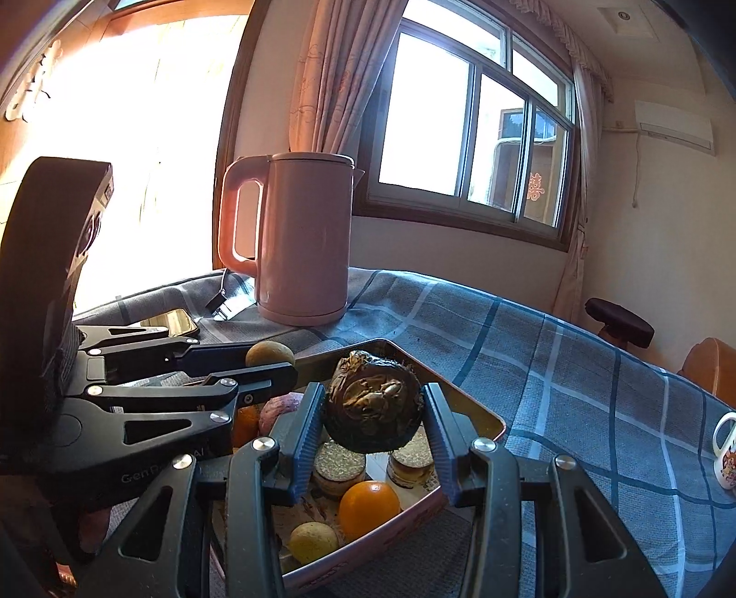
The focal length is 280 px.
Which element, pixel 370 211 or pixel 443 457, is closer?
pixel 443 457

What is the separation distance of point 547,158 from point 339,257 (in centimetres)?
212.9

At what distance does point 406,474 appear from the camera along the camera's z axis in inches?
6.41

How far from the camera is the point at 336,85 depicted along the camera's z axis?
2.463 feet

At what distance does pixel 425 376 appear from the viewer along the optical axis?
23.7 cm

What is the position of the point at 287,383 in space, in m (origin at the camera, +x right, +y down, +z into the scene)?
(-0.046, 0.036, 0.146)

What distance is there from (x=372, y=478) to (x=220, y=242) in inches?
13.29

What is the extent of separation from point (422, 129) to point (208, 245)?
110.3cm

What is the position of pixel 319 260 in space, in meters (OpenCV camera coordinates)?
(-0.068, -0.074, 0.362)

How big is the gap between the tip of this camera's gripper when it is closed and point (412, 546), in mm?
107

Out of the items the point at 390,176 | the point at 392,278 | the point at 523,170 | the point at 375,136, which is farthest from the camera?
the point at 523,170

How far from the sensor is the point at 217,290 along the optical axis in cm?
39.7

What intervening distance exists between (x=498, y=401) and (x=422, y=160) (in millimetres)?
1280

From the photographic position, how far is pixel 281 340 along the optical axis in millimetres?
322

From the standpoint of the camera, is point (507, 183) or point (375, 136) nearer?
point (375, 136)

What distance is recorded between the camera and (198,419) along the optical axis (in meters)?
0.080

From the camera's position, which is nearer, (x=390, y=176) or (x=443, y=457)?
(x=443, y=457)

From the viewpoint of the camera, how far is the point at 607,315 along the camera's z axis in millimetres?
1410

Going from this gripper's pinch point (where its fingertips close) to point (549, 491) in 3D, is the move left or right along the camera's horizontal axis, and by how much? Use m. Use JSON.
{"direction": "right", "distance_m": 0.049}

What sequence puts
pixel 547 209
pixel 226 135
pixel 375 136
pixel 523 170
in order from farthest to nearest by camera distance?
1. pixel 547 209
2. pixel 523 170
3. pixel 375 136
4. pixel 226 135

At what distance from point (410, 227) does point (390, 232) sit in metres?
0.107

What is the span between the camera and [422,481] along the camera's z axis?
0.551 ft

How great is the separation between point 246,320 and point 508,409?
34.5 centimetres

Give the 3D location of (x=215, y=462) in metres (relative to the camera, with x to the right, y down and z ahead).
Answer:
(-0.049, 0.046, 0.070)

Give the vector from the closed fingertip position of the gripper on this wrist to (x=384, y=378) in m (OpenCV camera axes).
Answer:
(0.004, -0.012, -0.019)

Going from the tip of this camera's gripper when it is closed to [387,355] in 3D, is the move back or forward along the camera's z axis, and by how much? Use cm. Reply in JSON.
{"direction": "forward", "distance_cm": 14.4}

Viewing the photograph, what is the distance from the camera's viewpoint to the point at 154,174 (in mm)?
721
